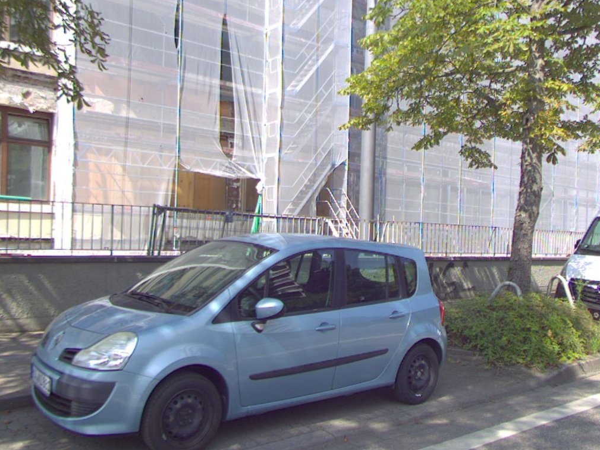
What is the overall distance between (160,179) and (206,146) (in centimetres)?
194

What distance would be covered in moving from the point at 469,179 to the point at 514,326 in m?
19.8

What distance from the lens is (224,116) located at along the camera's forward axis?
1849cm

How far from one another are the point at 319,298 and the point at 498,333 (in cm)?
340

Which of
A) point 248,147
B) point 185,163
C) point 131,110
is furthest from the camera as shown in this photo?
point 248,147

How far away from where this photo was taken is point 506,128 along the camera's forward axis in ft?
36.8

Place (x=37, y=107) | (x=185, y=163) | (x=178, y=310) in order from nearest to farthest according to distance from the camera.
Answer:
(x=178, y=310) < (x=37, y=107) < (x=185, y=163)

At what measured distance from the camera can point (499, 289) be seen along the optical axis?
8.27m

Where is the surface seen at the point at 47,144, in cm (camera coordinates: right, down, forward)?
(-722, -220, 1690)

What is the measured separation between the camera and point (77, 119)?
1740cm

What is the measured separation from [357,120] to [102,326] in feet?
23.7

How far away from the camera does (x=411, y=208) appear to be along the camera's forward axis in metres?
24.1

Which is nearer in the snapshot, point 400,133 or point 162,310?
point 162,310

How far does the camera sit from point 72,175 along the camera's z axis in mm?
15534

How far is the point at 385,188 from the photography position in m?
25.3

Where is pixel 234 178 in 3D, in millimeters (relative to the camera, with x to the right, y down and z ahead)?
(-2300, -1571, 20714)

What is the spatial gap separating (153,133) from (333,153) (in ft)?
20.4

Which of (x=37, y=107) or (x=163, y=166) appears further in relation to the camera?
(x=163, y=166)

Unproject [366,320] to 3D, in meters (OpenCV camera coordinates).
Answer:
(0.58, 0.82, 5.21)

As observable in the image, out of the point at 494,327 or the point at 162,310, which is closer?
the point at 162,310

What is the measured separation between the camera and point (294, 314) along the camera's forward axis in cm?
478

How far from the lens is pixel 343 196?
2100cm

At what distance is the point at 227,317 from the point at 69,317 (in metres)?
1.40
